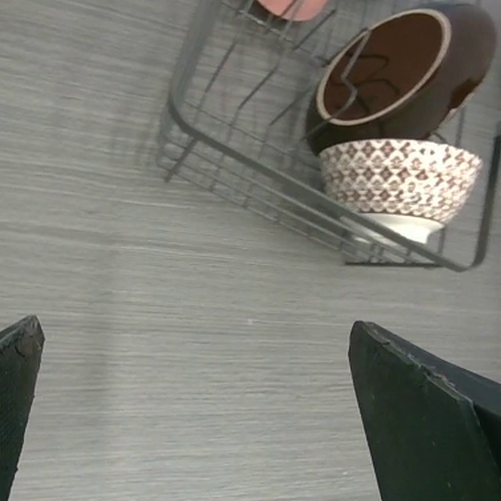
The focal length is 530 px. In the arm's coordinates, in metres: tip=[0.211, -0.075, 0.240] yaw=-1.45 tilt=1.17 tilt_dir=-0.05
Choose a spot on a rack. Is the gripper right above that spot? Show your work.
Rack: pixel (252, 65)
Where the gripper would land: (81, 376)
Gap right in the image ~ 0.132 m
Gap up in the image ~ 0.273 m
Image right, in the arm's axes = (cos(yaw), sin(yaw)) = (cos(-1.45), sin(-1.45)) = (0.121, -0.993)
Image up, in the arm's axes = (-sin(yaw), cos(yaw)) = (0.993, 0.121)
Move = gap right * image right + gap up * image up = 0.132 * (0.121, -0.993) + 0.273 * (0.993, 0.121) = (0.287, -0.098) m
New position = tip + move = (0.211, -0.075) + (0.287, -0.098) = (0.498, -0.173) m
Distance to move = sqrt(0.287**2 + (-0.098)**2) = 0.303 m
Lined up (within 0.02 m)? 0.303 >= 0.02, so no
